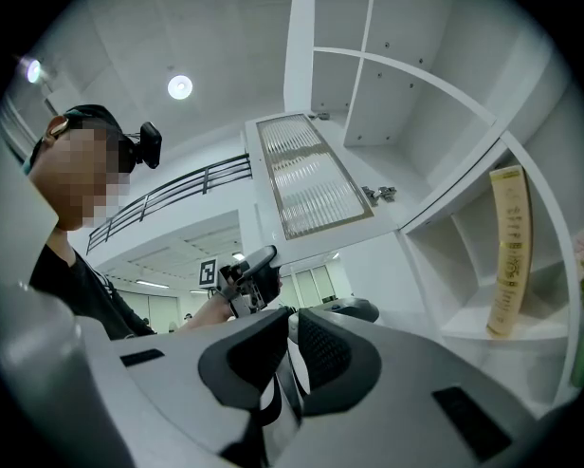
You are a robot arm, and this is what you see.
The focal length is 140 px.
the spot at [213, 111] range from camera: 255 centimeters
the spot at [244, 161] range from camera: 250 centimeters
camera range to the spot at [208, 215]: 182 centimeters
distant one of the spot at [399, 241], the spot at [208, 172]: the spot at [208, 172]
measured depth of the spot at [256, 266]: 26 centimeters
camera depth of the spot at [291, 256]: 29 centimeters
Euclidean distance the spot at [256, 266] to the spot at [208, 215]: 194 centimeters
